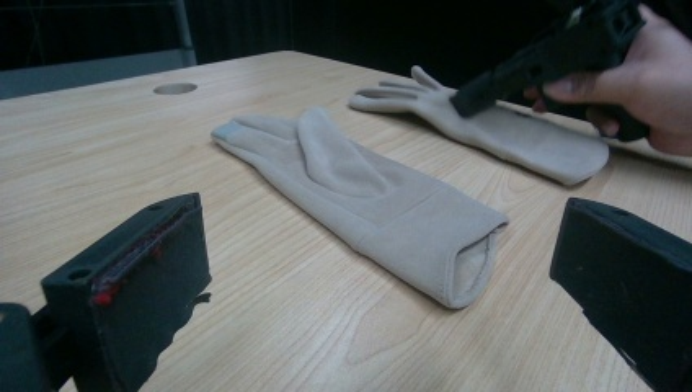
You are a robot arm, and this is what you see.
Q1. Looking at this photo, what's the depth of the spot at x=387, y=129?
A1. 33.9 cm

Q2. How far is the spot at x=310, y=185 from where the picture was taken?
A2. 25.2 cm

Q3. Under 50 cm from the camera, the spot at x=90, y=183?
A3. yes

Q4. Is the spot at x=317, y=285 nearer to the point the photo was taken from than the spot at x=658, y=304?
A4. no

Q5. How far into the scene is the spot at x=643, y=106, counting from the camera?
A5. 25.0 cm

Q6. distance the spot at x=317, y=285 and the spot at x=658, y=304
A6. 13.3 cm

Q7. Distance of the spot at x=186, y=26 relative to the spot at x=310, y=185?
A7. 165.0 cm

